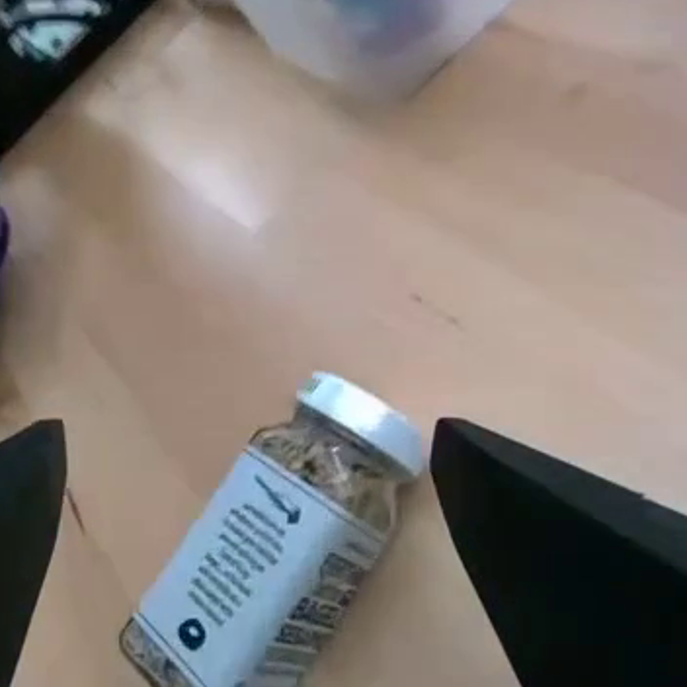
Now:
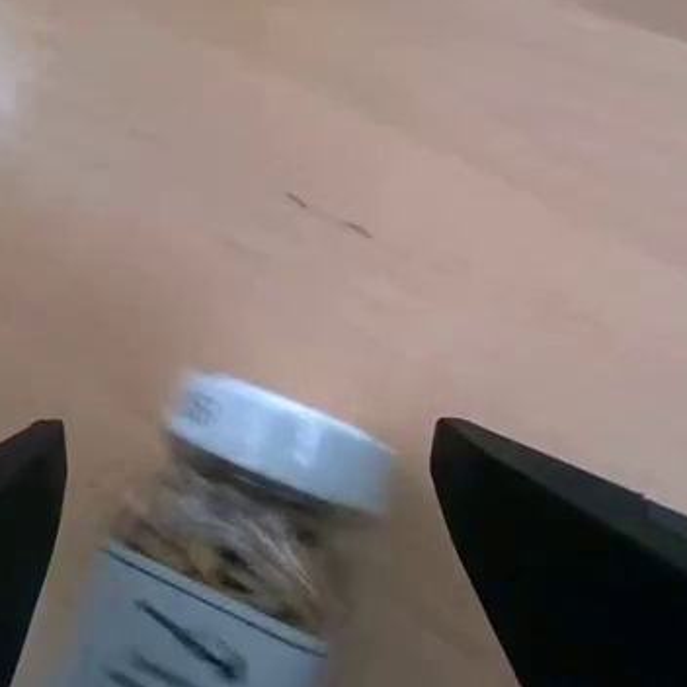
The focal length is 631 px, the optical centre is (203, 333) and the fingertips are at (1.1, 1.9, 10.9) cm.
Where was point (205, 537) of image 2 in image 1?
[300, 452]
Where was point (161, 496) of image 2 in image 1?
[280, 430]
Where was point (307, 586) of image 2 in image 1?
[349, 488]
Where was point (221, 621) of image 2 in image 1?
[295, 492]
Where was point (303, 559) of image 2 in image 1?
[350, 475]
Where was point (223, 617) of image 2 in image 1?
[297, 490]
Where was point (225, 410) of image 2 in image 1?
[327, 388]
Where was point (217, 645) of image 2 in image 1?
[289, 502]
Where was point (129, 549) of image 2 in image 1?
[258, 452]
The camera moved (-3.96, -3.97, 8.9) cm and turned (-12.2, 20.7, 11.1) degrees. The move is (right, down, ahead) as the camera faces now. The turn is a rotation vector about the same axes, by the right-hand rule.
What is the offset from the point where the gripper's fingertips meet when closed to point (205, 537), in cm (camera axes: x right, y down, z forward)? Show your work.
Match in image 1: (300, 452)
Lens distortion: small
With the camera's turn undone = (300, 452) rotated by (12.2, -20.7, -11.1) degrees = (78, 318)
Shift in y = 318 − 537 = -219 px
Pixels from centre = 318 − 333 = -15 px
Depth = (focal length × move down − pixels from centre × move ahead) / shift = (631 × (-3.97) − (-15) × 8.9) / (-219) = (-2505.07 − (-133.5)) / (-219) = -2371.57 / (-219) = 10.8 cm
Right of the camera = (x − centre x) × depth / focal length = (205 − 203) × 10.8 / 631 = 0.0 cm
Down from the camera = (y − centre y) × depth / focal length = (537 − 333) × 10.8 / 631 = 3.5 cm
Offset = (right, down, depth) − fingertips = (0.0, 3.5, 10.8) − (1.1, 1.9, 10.9) = (-1.1, 1.6, -0.1) cm
Is that point where the fingertips would close? maybe
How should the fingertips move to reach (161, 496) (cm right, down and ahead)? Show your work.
Match in image 1: (280, 430)
Lens distortion: small
With the camera's turn undone = (280, 430) rotated by (12.2, -20.7, -11.1) degrees = (54, 301)
Shift in y = 301 − 496 = -195 px
Pixels from centre = 301 − 333 = -32 px
Depth = (focal length × move down − pixels from centre × move ahead) / shift = (631 × (-3.97) − (-32) × 8.9) / (-195) = (-2505.07 − (-284.8)) / (-195) = -2220.27 / (-195) = 11.4 cm
Right of the camera = (x − centre x) × depth / focal length = (161 − 203) × 11.4 / 631 = -0.8 cm
Down from the camera = (y − centre y) × depth / focal length = (496 − 333) × 11.4 / 631 = 2.9 cm
Offset = (right, down, depth) − fingertips = (-0.8, 2.9, 11.4) − (1.1, 1.9, 10.9) = (-1.9, 1.0, 0.5) cm
Is that point where the fingertips would close? maybe
